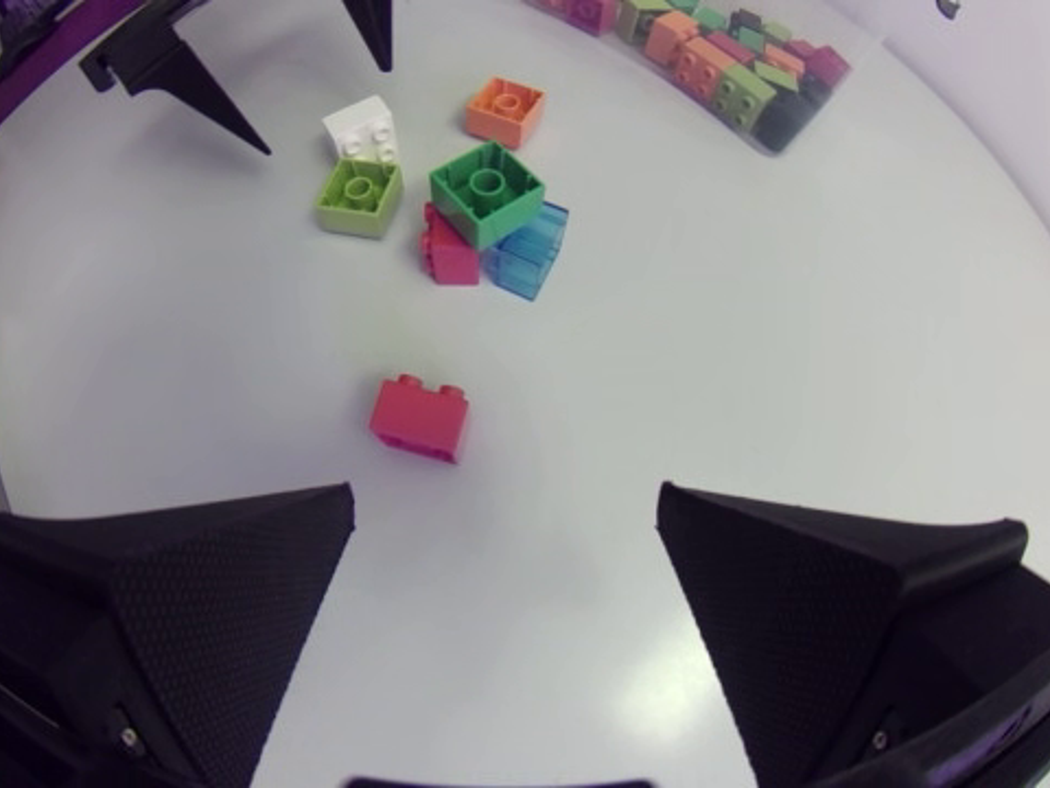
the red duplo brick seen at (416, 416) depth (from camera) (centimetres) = 17
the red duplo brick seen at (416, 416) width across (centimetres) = 2
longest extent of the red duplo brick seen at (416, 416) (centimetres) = 3
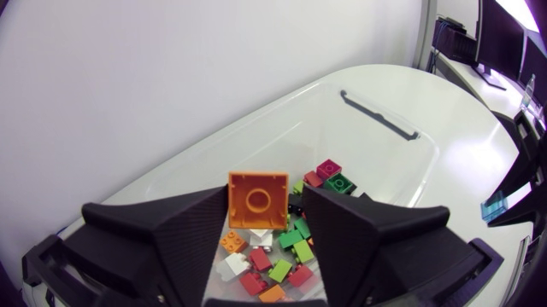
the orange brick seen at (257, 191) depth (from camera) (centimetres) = 10
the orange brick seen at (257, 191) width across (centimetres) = 3
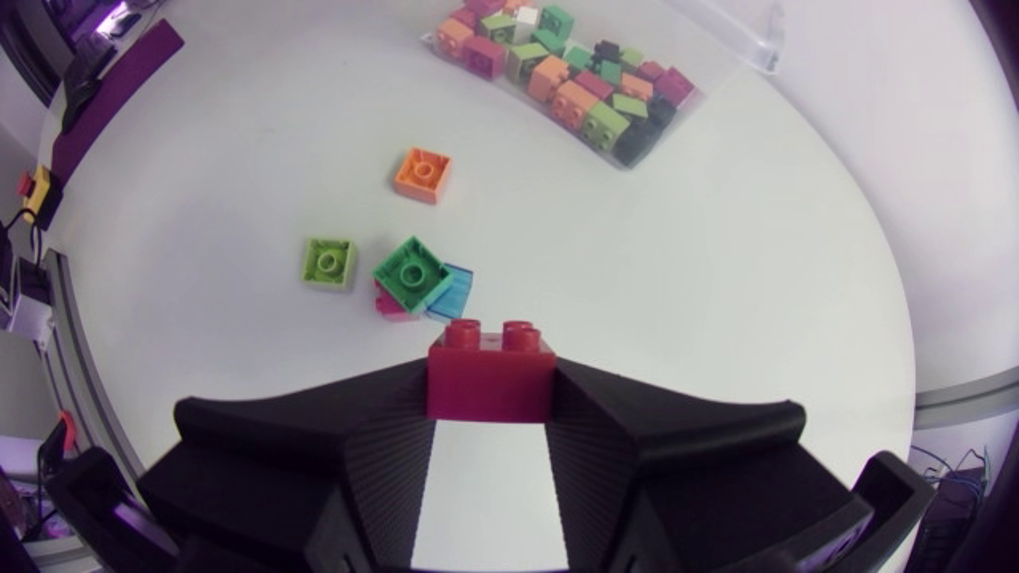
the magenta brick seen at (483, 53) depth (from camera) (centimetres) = 27
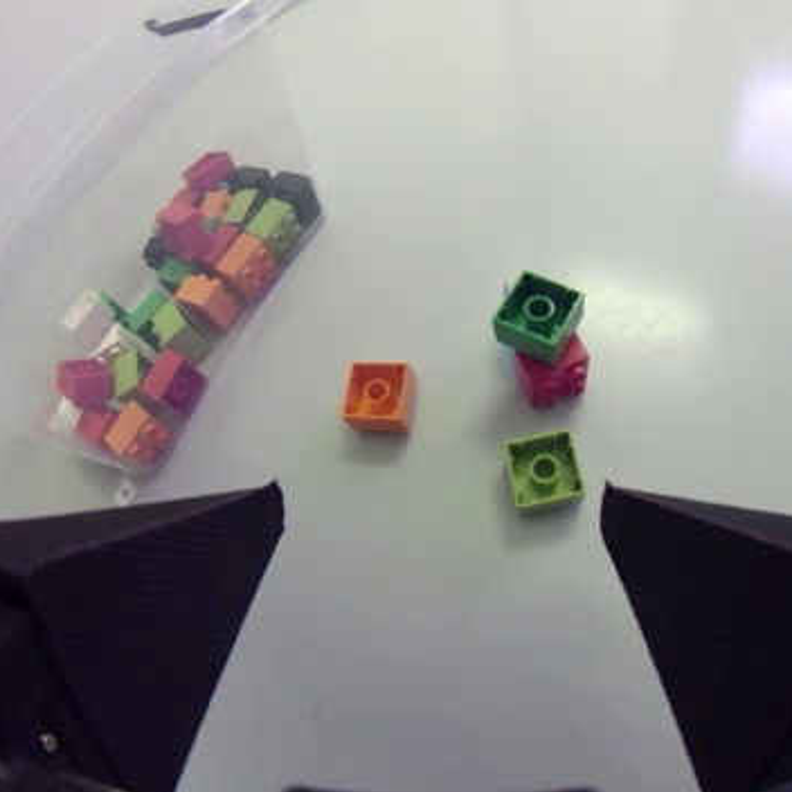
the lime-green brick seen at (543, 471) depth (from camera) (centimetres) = 23
